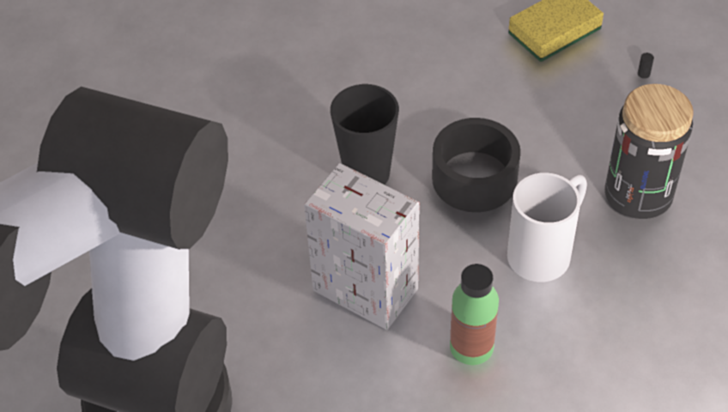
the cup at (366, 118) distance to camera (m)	1.37
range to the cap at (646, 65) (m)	1.46
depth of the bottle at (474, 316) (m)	1.18
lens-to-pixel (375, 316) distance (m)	1.27
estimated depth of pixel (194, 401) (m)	1.14
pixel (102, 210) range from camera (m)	0.99
